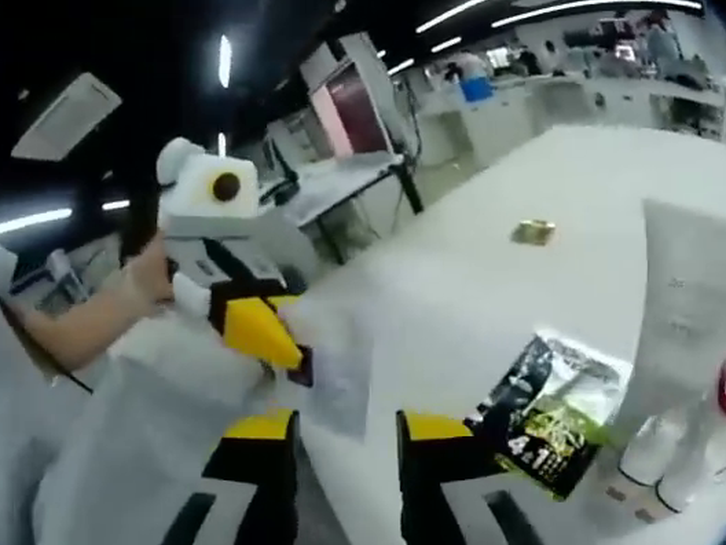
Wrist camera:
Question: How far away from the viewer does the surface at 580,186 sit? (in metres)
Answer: about 0.425 m

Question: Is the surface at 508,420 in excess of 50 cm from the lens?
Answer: no

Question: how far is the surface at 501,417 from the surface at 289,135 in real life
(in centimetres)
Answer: about 536.8 cm

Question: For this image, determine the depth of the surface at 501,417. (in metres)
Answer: about 0.200 m

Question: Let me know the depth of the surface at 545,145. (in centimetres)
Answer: about 68.1 cm

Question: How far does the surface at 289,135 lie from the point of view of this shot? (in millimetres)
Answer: about 4692 mm

